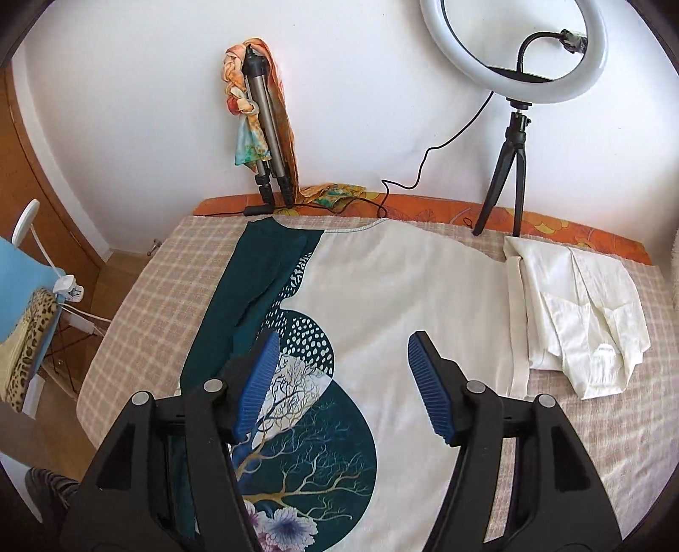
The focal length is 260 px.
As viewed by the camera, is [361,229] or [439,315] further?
[361,229]

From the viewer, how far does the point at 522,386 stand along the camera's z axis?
209 mm

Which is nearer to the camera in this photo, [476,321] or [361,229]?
[476,321]

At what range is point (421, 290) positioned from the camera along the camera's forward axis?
32.4 centimetres

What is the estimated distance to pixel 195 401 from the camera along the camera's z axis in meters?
0.062

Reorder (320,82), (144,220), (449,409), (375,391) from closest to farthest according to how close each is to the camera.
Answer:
1. (449,409)
2. (375,391)
3. (320,82)
4. (144,220)

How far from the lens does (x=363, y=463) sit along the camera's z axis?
203 millimetres

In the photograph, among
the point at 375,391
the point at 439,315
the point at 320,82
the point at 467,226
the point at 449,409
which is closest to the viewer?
the point at 449,409

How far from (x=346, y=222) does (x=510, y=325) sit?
30.2 cm

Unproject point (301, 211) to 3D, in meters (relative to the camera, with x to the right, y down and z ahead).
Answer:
(-0.075, -0.108, 0.485)

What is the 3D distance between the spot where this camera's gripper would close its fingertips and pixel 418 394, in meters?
0.166

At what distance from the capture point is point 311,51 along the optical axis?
0.301 m

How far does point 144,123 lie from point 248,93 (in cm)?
39.6

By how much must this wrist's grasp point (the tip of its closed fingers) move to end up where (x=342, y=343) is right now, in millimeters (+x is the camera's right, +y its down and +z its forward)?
(0, 50, 164)

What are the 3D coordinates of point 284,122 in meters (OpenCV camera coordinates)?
(-0.093, -0.239, 0.373)

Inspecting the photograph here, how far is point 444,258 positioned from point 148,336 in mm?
488

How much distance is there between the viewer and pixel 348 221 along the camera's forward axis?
0.440m

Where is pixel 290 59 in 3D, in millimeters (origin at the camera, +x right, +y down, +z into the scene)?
(-82, -336, 315)

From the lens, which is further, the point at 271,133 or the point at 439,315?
the point at 271,133

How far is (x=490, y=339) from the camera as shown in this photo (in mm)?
267

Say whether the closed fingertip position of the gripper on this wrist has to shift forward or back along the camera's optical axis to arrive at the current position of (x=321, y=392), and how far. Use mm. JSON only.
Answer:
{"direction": "forward", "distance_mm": 129}

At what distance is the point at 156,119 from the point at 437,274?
69.3cm

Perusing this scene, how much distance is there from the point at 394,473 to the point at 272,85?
533 millimetres

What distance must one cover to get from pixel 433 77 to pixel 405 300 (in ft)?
1.074

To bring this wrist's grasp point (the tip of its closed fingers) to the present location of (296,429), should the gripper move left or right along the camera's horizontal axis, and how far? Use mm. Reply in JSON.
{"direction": "left", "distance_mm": 48}

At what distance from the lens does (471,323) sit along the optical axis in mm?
285

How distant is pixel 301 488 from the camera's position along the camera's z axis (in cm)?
19.0
